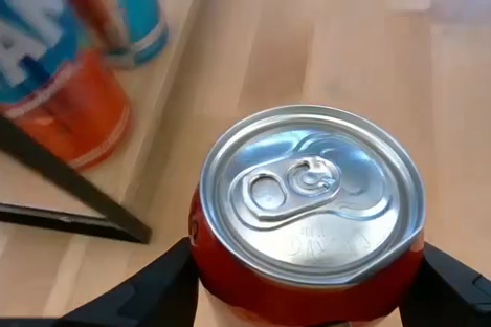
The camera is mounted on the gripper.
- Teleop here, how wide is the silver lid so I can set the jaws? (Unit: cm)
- I'd estimate 5.5 centimetres.
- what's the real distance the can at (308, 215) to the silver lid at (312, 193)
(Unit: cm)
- I'd say 0.6 centimetres.
